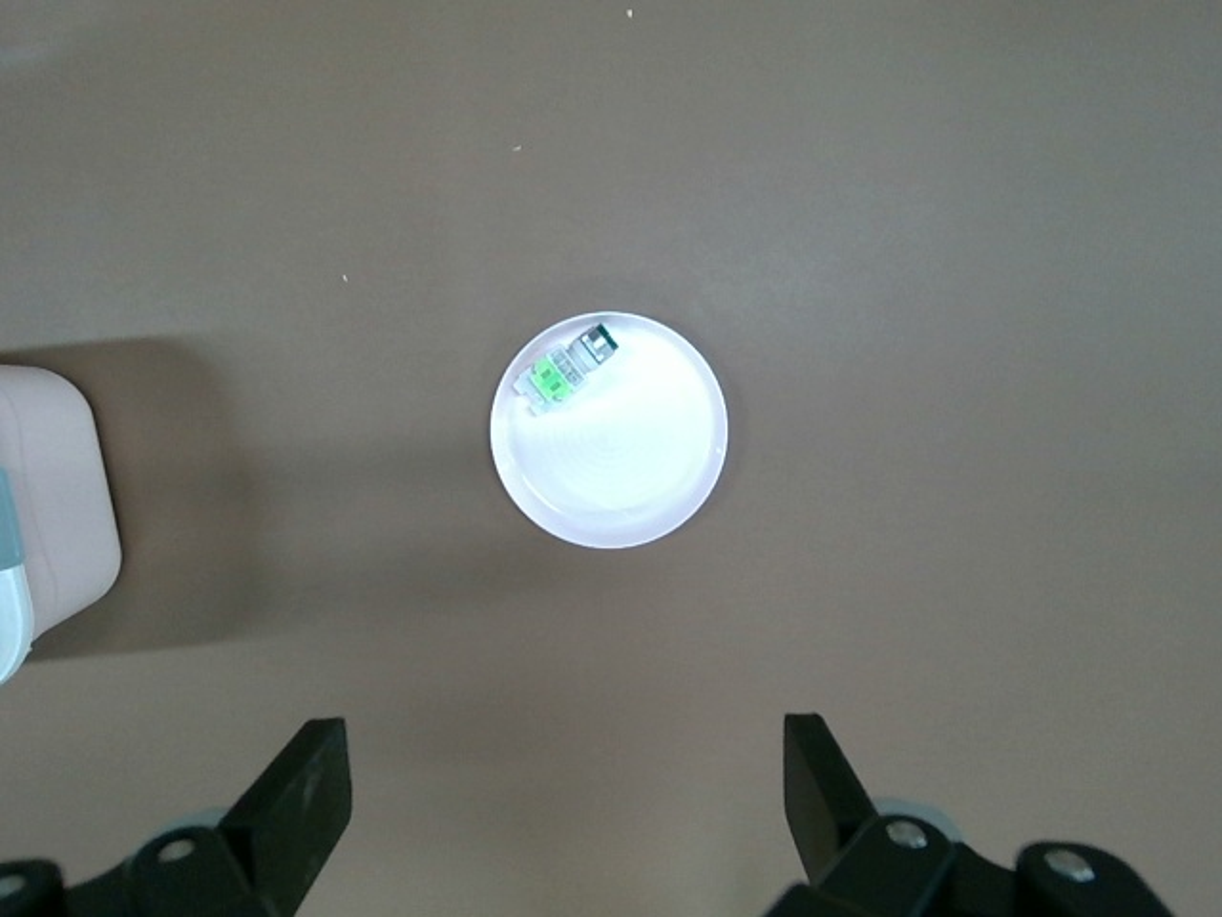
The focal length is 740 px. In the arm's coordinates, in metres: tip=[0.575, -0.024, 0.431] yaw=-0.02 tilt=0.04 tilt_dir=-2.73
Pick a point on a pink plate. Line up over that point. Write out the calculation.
Pink plate: pixel (631, 476)
Spot straight below the gripper: (617, 464)
Error right in the picture ≈ 0.011 m
Error up in the picture ≈ -0.010 m
Picture right, in the arm's axes = (cos(yaw), sin(yaw)) = (cos(-0.02), sin(-0.02)) = (1.000, -0.020)
Picture up, in the arm's axes = (-sin(yaw), cos(yaw)) = (0.020, 1.000)
Move = error right · picture right + error up · picture up = 0.011 · (1.000, -0.020) + (-0.010) · (0.020, 1.000) = (0.011, -0.010) m
New position = tip + move = (0.575, -0.024) + (0.011, -0.010) = (0.586, -0.034) m
Length of the move = √(0.011² + (-0.010)²) = 0.015 m
Lined up already (within 0.02 m)? 0.015 < 0.02, so yes
